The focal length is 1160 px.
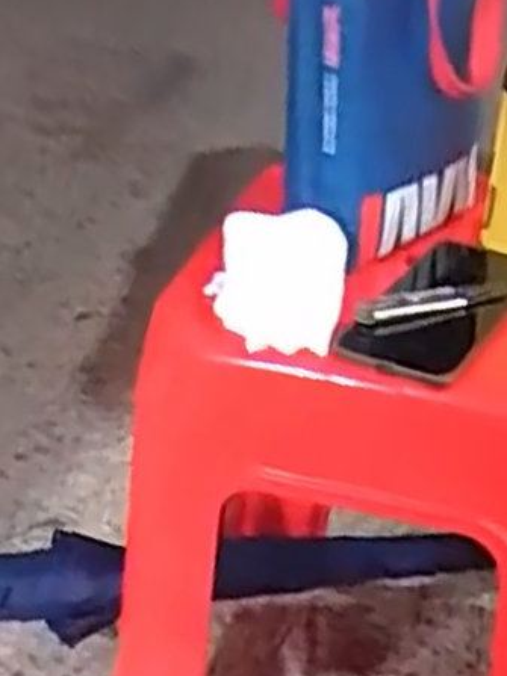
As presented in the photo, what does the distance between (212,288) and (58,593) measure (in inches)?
10.09

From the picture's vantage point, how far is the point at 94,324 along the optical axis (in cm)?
154.0

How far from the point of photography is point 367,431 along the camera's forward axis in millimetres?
659

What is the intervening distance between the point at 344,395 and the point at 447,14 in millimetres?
237

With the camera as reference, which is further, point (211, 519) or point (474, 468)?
point (211, 519)

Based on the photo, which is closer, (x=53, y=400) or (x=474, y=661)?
(x=474, y=661)

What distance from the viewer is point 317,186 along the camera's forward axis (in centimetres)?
72.4

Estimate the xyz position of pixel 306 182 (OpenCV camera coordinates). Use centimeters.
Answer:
(3.3, -9.6, 72.8)

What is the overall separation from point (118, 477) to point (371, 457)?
26.36 inches

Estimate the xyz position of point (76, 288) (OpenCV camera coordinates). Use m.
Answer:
(-0.244, -0.068, 1.606)

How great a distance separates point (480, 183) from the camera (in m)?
0.791

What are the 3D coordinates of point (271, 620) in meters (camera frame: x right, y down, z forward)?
(0.019, 0.289, 1.162)

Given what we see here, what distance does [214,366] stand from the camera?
68.3cm

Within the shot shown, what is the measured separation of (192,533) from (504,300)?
0.246m

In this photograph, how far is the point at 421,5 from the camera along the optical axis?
659 mm

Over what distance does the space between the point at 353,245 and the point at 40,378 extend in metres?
0.808

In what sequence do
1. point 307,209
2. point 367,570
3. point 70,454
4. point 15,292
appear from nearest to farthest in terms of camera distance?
point 307,209
point 367,570
point 70,454
point 15,292

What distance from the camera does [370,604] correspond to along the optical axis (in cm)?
113.9

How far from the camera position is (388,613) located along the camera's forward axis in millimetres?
1133

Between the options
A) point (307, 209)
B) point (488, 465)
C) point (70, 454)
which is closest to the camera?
point (488, 465)

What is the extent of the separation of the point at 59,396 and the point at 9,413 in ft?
0.207

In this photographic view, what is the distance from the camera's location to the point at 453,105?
0.721 meters

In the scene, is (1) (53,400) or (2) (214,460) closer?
(2) (214,460)
